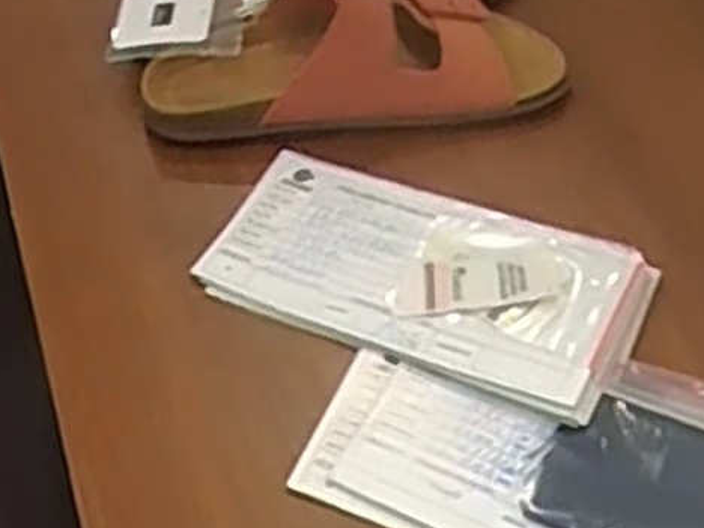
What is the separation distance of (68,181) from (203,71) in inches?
4.36

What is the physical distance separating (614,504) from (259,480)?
0.516 ft

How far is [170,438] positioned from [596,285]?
0.22 m

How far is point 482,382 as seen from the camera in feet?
1.76

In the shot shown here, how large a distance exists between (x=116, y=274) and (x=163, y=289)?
0.03 metres

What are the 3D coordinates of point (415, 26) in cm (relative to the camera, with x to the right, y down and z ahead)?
(3.9, -14.5, 68.0)

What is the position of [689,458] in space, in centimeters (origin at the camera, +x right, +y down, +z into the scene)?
(15.1, 8.7, 50.5)

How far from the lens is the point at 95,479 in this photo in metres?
0.53

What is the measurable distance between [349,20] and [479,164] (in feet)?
0.39

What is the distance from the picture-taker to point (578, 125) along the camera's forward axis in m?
0.69

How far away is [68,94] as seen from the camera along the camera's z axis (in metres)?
0.85

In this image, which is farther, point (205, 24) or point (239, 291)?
point (205, 24)

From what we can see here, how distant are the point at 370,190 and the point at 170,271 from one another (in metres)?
0.12

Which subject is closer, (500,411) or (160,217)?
(500,411)

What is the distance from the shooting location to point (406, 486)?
1.665ft

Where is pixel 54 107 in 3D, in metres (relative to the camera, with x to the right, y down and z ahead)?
(-0.227, -0.119, 0.851)

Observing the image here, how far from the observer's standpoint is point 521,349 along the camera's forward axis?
1.775 ft

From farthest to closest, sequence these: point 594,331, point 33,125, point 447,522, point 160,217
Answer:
point 33,125 → point 160,217 → point 594,331 → point 447,522

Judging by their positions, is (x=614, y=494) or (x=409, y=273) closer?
(x=614, y=494)

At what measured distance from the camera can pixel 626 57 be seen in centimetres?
71.0

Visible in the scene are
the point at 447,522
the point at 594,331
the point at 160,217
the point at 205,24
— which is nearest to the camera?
the point at 447,522

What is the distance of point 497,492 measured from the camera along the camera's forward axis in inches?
19.77

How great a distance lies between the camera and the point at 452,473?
51.1cm
